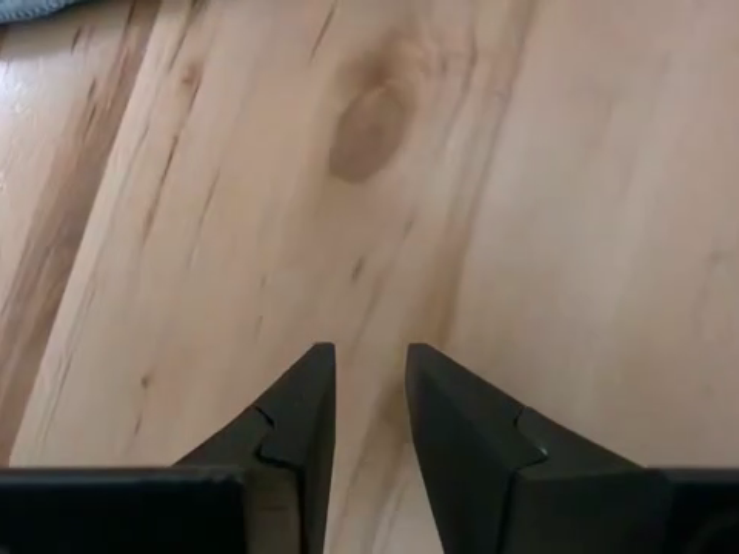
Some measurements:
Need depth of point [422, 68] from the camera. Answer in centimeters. about 12.1 centimetres
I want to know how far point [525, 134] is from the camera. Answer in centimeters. about 11.7 centimetres
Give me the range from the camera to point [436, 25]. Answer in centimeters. about 12.1 centimetres
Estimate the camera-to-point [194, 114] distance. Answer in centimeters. about 12.6 centimetres
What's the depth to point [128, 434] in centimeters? about 12.2 centimetres
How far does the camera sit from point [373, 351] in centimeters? about 11.8 centimetres
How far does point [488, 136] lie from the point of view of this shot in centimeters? about 11.8 centimetres
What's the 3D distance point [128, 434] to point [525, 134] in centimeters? about 12.2 centimetres
